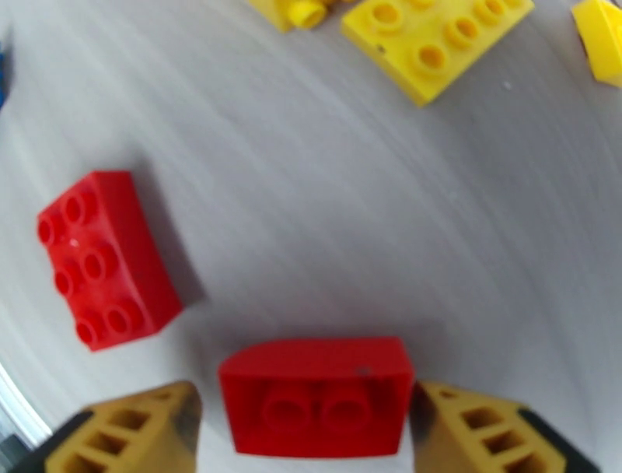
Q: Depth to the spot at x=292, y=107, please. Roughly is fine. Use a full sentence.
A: The distance between the lens and the spot at x=292, y=107 is 8 cm.
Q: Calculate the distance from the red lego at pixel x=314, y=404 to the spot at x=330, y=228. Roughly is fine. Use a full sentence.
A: A string stretched from the red lego at pixel x=314, y=404 to the spot at x=330, y=228 would measure 5 cm.
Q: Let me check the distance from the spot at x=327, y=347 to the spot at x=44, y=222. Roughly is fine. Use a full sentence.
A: The straight-line distance between the spot at x=327, y=347 and the spot at x=44, y=222 is 9 cm.
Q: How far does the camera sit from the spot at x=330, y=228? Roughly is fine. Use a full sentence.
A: The camera sees the spot at x=330, y=228 at a depth of 9 cm.
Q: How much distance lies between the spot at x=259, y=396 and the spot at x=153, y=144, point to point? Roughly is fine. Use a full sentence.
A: The distance of the spot at x=259, y=396 from the spot at x=153, y=144 is about 8 cm.
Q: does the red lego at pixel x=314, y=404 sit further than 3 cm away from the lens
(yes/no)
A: yes
